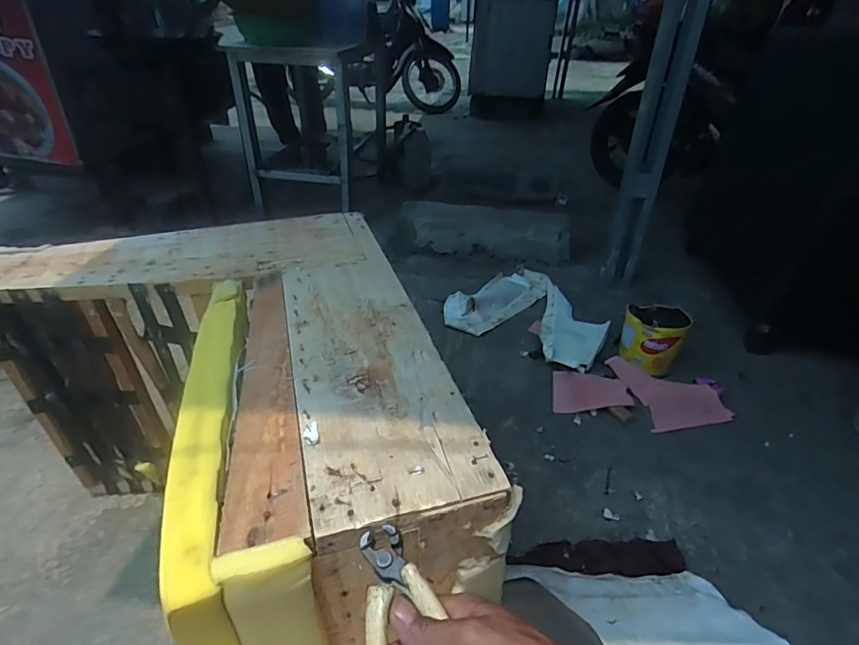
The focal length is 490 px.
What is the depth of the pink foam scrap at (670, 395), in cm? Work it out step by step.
Endpoints: (615, 374), (733, 413)
True span ≈ 32.9 cm
Span in the image = √((733 − 615)² + (413 − 374)²) = 124 px
Distance = focal length × true span / span in the image = 490 × 32.9 / 124 = 130.0 cm
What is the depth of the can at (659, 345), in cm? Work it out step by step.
Endpoints: (622, 328), (690, 328)
True span ≈ 19.2 cm
Span in the image = 690 − 622 = 68 px
Distance = focal length × true span / span in the image = 490 × 19.2 / 68 = 138.4 cm
